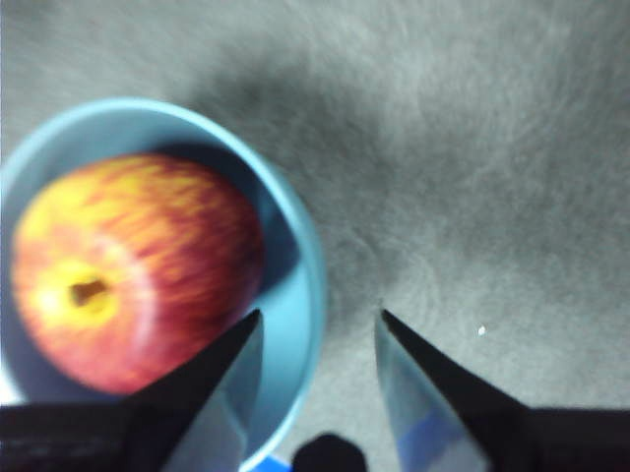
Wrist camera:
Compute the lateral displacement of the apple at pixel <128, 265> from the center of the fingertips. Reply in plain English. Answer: Centering the tool tip on the apple at pixel <128, 265> calls for a sideways translation of 2.1 inches left.
